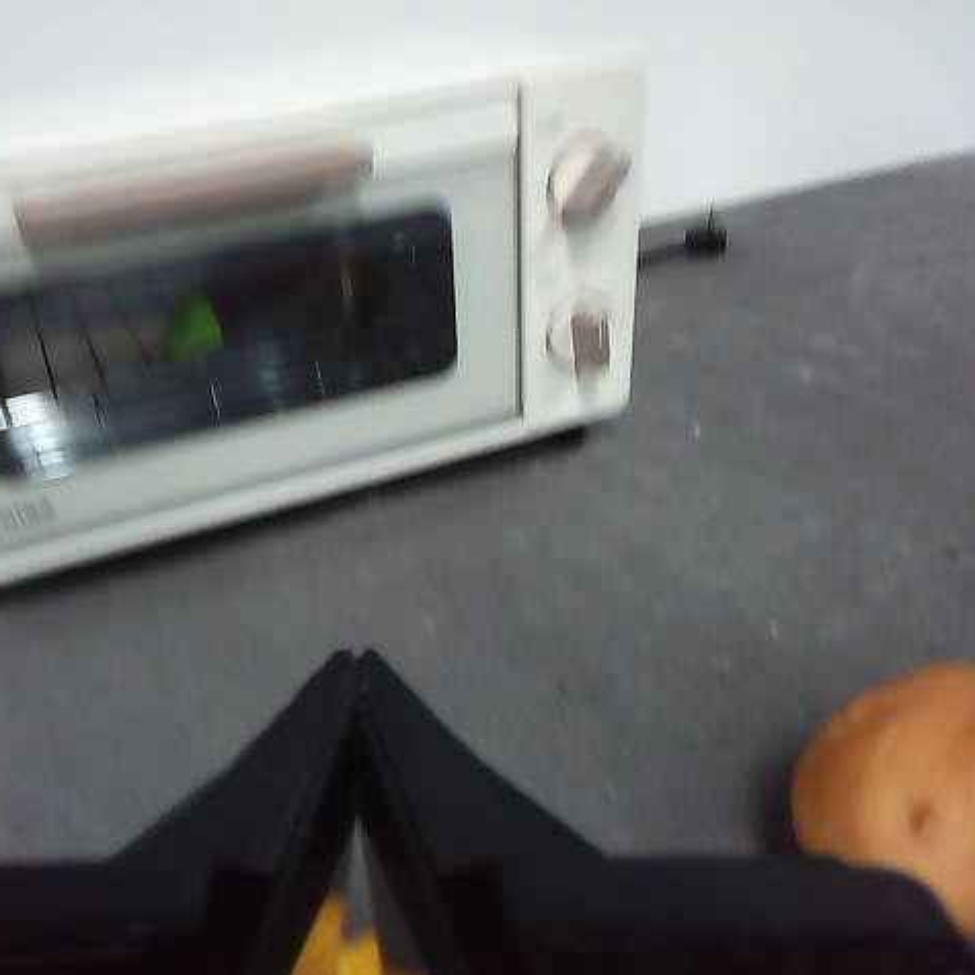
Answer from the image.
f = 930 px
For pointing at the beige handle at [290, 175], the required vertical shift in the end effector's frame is up.
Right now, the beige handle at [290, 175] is 274 mm from the gripper tips.
